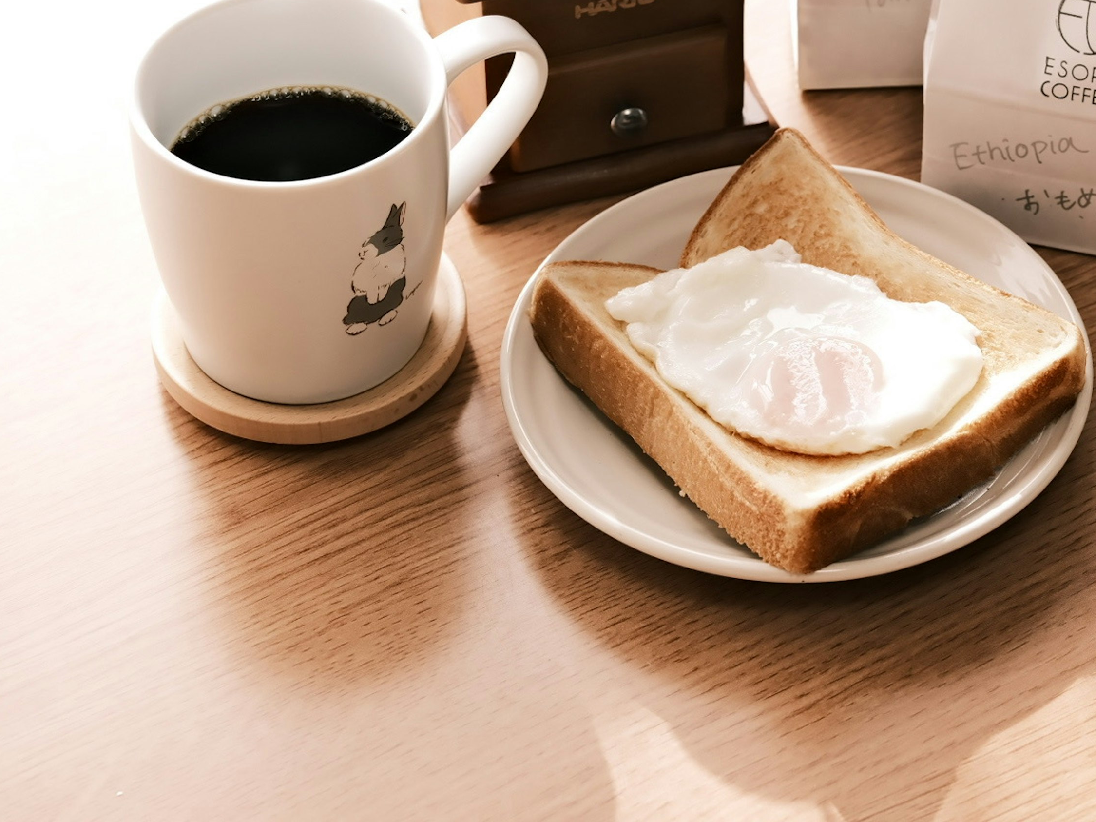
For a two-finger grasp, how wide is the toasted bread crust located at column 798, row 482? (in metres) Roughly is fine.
That'd be about 0.11 metres.
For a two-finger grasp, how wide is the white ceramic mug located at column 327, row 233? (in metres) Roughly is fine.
That'd be about 0.09 metres.
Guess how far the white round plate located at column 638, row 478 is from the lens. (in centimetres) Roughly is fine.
Somewhere near 76 centimetres.
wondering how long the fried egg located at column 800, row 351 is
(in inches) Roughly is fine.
4 inches end to end.
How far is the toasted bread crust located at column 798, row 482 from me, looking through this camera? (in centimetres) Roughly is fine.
Estimated at 74 centimetres.
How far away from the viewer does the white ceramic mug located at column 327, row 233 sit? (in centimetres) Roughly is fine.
Approximately 73 centimetres.
